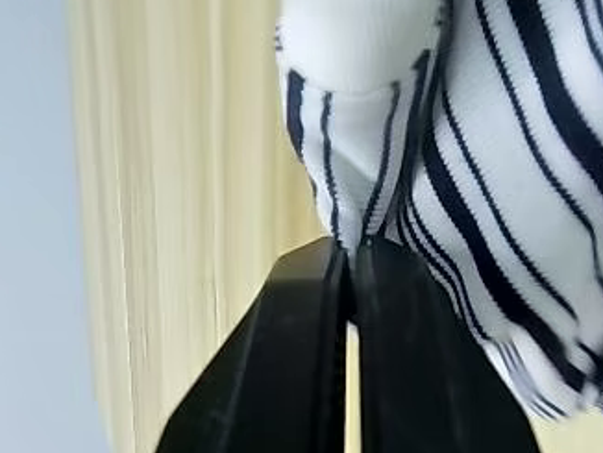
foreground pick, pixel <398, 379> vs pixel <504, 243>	pixel <398, 379>
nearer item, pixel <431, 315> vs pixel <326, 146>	pixel <431, 315>
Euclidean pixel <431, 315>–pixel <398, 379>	1.1 cm
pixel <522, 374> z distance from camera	11.6 cm
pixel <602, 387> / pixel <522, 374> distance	1.6 cm
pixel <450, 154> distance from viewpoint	10.1 cm
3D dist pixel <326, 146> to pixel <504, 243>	4.3 cm
